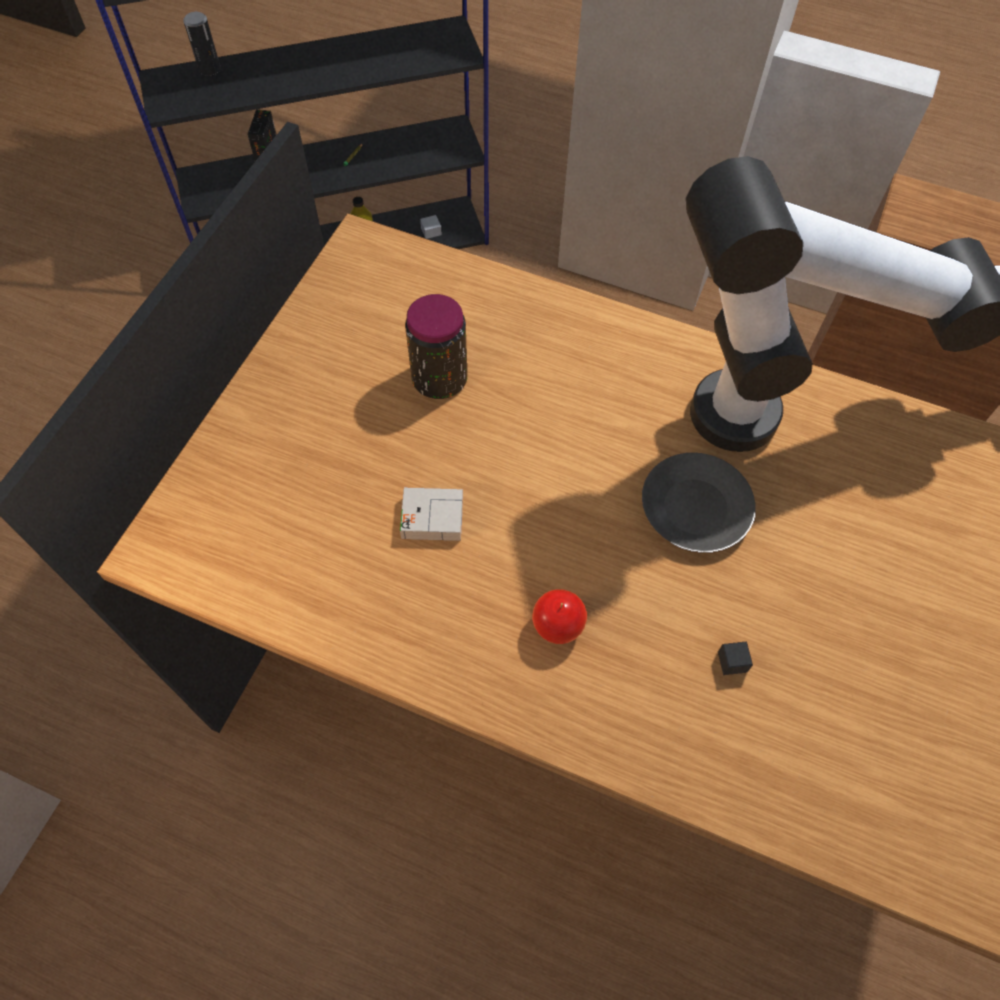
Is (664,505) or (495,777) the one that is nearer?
(664,505)

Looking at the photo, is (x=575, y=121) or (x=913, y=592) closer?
(x=913, y=592)

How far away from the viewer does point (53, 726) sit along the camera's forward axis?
6.768 feet

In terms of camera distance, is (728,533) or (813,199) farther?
(813,199)

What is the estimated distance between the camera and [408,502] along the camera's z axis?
128.2 centimetres

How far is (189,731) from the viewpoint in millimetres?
2060

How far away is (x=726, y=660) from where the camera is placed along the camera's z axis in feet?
3.841

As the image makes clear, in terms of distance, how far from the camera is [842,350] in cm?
223.2

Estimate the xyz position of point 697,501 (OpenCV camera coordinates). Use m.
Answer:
(0.281, 0.002, 1.313)

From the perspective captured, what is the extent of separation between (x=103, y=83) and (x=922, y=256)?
9.620 feet

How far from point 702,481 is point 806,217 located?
0.417 m

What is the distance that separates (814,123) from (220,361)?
153.4 cm

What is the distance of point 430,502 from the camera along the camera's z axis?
128.2 centimetres

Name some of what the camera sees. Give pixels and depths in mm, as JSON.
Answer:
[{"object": "box", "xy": [432, 514], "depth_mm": 1273}, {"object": "plate", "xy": [698, 502], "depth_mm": 1312}]

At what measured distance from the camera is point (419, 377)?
1.359 m

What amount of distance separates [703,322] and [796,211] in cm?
164.2

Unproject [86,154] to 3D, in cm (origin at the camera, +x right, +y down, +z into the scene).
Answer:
(-132.0, -110.3, 294.9)

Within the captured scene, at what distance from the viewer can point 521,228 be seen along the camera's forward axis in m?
2.811
